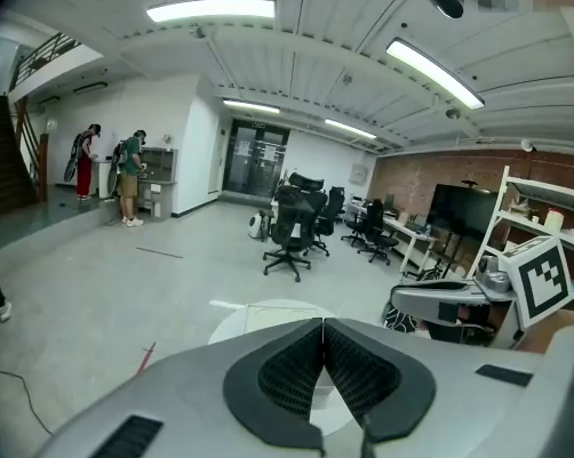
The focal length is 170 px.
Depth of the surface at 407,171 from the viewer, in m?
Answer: 3.482 m
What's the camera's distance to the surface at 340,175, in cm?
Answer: 491.3 cm
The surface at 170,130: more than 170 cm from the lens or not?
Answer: yes
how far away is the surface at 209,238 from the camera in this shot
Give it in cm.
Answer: 261.8 cm
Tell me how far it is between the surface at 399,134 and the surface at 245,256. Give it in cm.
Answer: 432.2 cm
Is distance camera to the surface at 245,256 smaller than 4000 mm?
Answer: yes
